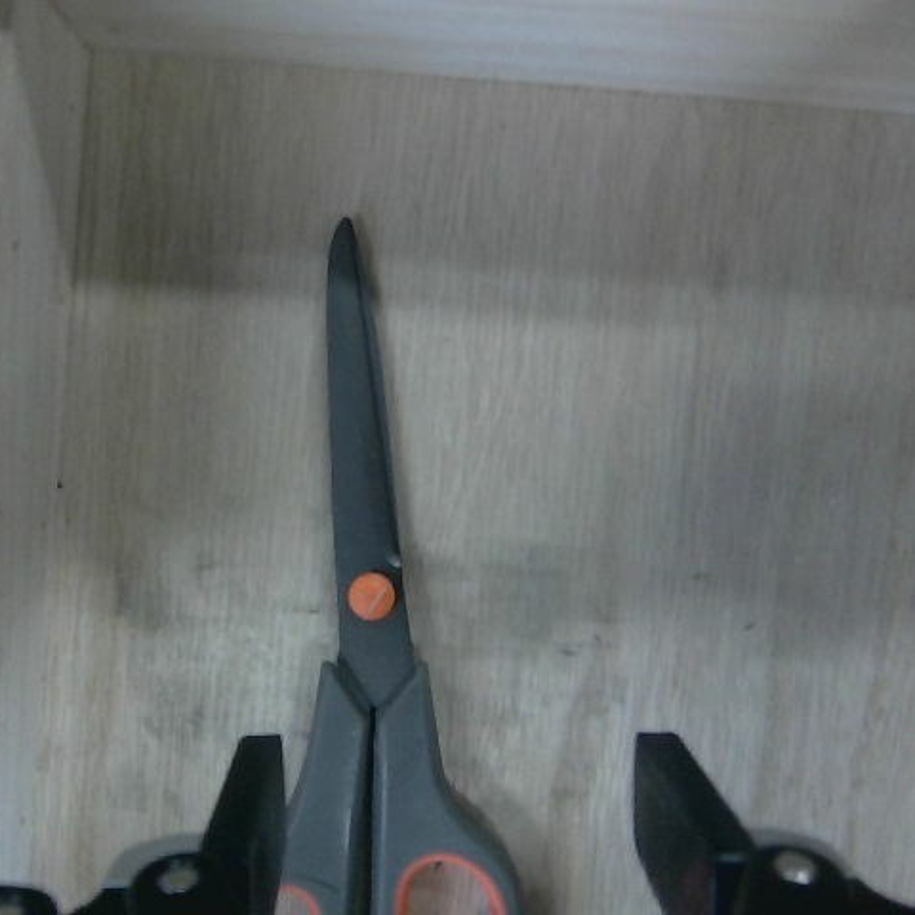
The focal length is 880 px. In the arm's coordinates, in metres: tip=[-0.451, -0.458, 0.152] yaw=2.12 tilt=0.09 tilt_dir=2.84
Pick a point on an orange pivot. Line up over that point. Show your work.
Orange pivot: pixel (372, 591)
Going straight down, the gripper lands at: (438, 724)
Error right in the image ≈ -0.014 m
Error up in the image ≈ 0.029 m
Image right, in the arm's axes = (cos(yaw), sin(yaw)) = (cos(2.12), sin(2.12)) = (-0.522, 0.853)
Image up, in the arm's axes = (-sin(yaw), cos(yaw)) = (-0.853, -0.522)
Move = error right × image right + error up × image up = -0.014 × (-0.522, 0.853) + 0.029 × (-0.853, -0.522) = (-0.017, -0.027) m
New position = tip + move = (-0.451, -0.458) + (-0.017, -0.027) = (-0.468, -0.485) m
Length of the move = √((-0.017)² + (-0.027)²) = 0.032 m
Lined up before the move (within 0.02 m)? 0.032 ≥ 0.02, so no
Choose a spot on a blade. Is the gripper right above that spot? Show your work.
Blade: pixel (376, 649)
Going straight down, the gripper lands at: (438, 724)
Error right in the image ≈ -0.013 m
Error up in the image ≈ 0.016 m
Image right, in the arm's axes = (cos(yaw), sin(yaw)) = (cos(2.12), sin(2.12)) = (-0.522, 0.853)
Image up, in the arm's axes = (-sin(yaw), cos(yaw)) = (-0.853, -0.522)
Move = error right × image right + error up × image up = -0.013 × (-0.522, 0.853) + 0.016 × (-0.853, -0.522) = (-0.007, -0.019) m
New position = tip + move = (-0.451, -0.458) + (-0.007, -0.019) = (-0.458, -0.477) m
Length of the move = √((-0.007)² + (-0.019)²) = 0.02025 m
Lined up (within 0.02 m)? 0.02025 ≥ 0.02, so no
